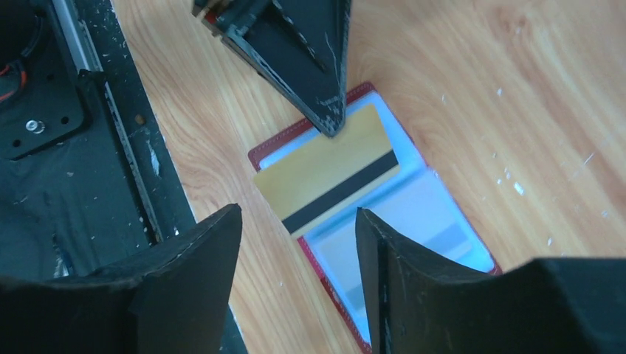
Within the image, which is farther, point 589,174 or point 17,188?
point 17,188

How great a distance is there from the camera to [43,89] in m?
0.245

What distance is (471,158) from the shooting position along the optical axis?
0.714 feet

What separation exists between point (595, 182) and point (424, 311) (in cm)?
22.7

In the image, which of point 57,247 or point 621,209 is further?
point 57,247

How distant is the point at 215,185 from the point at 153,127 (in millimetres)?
71

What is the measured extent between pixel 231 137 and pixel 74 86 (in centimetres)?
13.2

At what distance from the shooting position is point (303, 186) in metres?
0.191

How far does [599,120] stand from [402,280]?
0.237 m

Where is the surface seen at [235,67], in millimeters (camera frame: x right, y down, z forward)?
(-58, -83, 245)

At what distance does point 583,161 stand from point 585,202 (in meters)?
0.027

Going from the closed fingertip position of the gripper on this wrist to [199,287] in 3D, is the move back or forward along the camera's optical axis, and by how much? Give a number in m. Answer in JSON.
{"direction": "back", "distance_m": 0.057}

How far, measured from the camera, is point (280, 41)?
15.1 centimetres

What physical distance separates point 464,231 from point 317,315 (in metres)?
0.109

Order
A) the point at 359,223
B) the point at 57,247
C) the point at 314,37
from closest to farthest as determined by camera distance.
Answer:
1. the point at 359,223
2. the point at 314,37
3. the point at 57,247

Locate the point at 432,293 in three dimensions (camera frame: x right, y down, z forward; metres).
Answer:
(0.021, 0.020, 0.054)

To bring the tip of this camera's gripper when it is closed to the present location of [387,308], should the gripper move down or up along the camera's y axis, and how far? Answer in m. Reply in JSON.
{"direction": "down", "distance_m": 0.018}

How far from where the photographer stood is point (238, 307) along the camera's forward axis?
0.212 metres

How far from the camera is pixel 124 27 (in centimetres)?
26.0

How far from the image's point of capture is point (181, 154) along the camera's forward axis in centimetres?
23.5

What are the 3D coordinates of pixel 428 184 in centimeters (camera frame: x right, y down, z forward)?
(7.9, 0.6, 20.9)

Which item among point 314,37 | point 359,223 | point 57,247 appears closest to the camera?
point 359,223

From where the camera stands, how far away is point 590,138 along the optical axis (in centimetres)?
21.4

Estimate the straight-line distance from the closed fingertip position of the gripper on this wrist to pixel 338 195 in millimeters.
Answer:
56

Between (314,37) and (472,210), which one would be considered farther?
(472,210)

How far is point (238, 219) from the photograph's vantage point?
0.141 metres

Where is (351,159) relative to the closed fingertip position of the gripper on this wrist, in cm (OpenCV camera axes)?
(3.1, -2.8, 4.7)
